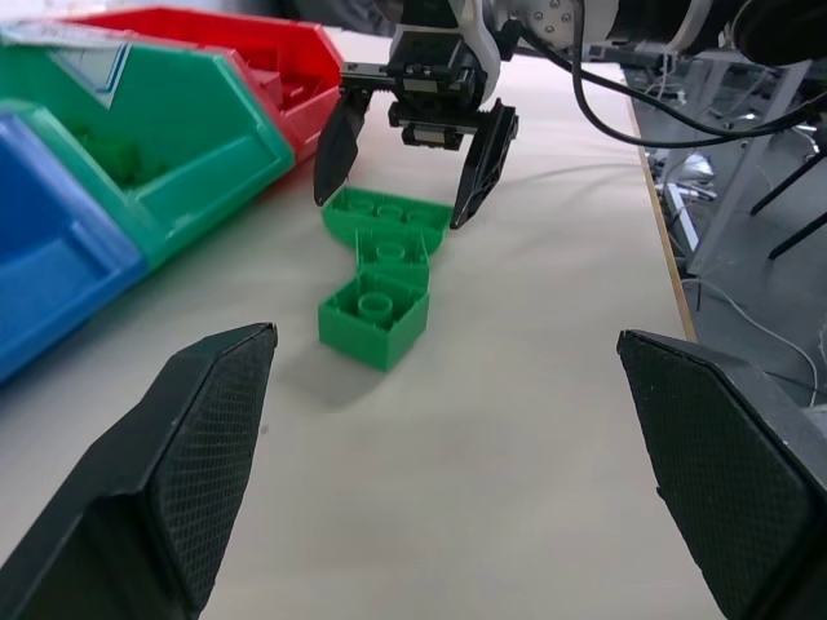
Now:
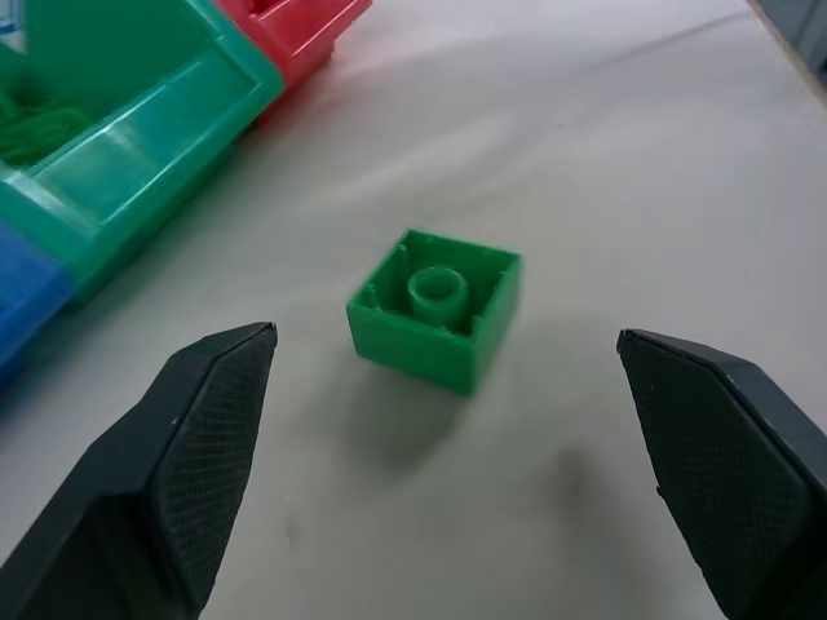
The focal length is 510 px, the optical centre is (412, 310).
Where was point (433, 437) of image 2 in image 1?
[360, 392]
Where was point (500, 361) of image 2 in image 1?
[409, 357]
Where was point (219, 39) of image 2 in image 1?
[257, 126]
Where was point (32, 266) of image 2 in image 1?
[128, 251]
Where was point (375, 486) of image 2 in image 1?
[321, 412]
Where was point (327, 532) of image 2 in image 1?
[289, 430]
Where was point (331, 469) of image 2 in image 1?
[295, 400]
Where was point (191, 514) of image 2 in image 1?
on the gripper
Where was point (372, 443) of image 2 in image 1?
[323, 391]
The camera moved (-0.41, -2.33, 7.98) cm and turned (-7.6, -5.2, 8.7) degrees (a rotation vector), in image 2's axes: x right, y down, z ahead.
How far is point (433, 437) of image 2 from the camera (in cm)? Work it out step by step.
Match in image 1: (360, 392)
Lens distortion: small
With the camera's turn undone = (360, 392) rotated by (7.6, 5.2, -8.7) degrees = (414, 327)
Disparity in y = 327 − 437 = -110 px
Pixels from centre = 327 − 310 = 17 px
Depth = (focal length × move down − pixels from centre × move ahead) ÷ disparity = (510 × (-2.33) − 17 × 7.98) ÷ (-110) = (-1188.3 − 135.66) ÷ (-110) = -1323.96 ÷ (-110) = 12.0 cm
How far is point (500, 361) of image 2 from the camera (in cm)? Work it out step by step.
Match in image 1: (409, 357)
Lens distortion: small
With the camera's turn undone = (409, 357) rotated by (7.6, 5.2, -8.7) degrees = (457, 286)
Disparity in y = 286 − 361 = -75 px
Pixels from centre = 286 − 310 = -24 px
Depth = (focal length × move down − pixels from centre × move ahead) ÷ disparity = (510 × (-2.33) − (-24) × 7.98) ÷ (-75) = (-1188.3 − (-191.52)) ÷ (-75) = -996.78 ÷ (-75) = 13.3 cm
